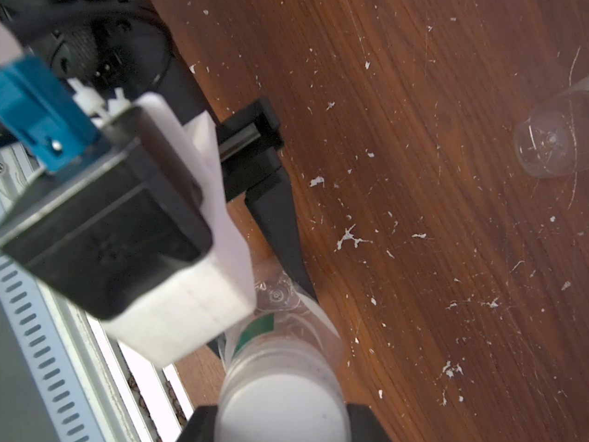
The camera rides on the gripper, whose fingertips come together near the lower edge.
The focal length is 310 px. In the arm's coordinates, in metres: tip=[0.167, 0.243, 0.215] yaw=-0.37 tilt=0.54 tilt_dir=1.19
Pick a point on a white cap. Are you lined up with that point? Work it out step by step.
White cap: pixel (282, 418)
Spot straight below the gripper: (270, 423)
Gap right in the image ~ 0.003 m
Gap up in the image ~ 0.008 m
Image right, in the arm's axes = (cos(yaw), sin(yaw)) = (cos(-0.37), sin(-0.37)) = (0.932, -0.362)
Image up, in the arm's axes = (-sin(yaw), cos(yaw)) = (0.362, 0.932)
Move = gap right * image right + gap up * image up = 0.003 * (0.932, -0.362) + 0.008 * (0.362, 0.932) = (0.006, 0.006) m
Target = tip + move = (0.167, 0.243) + (0.006, 0.006) = (0.173, 0.249) m
Distance to move = sqrt(0.006**2 + 0.006**2) = 0.008 m
Lined up (within 0.02 m)? 0.008 < 0.02, so yes
